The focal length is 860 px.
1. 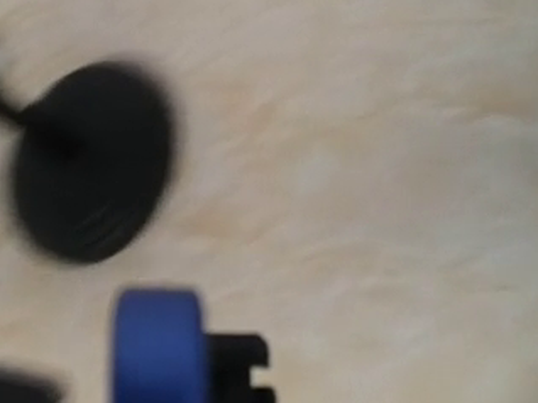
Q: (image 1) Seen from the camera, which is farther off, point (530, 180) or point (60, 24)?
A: point (60, 24)
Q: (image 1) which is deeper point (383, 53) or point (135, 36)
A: point (135, 36)
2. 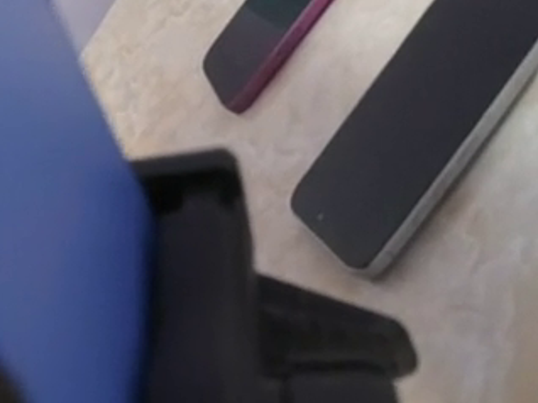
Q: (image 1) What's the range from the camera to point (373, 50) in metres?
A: 0.387
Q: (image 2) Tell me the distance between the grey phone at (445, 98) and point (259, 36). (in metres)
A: 0.162
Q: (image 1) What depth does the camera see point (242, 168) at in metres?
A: 0.403
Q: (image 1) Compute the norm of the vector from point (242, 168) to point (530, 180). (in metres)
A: 0.134
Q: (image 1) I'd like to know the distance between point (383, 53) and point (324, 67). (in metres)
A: 0.029
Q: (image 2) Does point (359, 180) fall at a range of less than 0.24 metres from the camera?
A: no
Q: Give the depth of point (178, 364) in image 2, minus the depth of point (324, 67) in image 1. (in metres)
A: -0.300
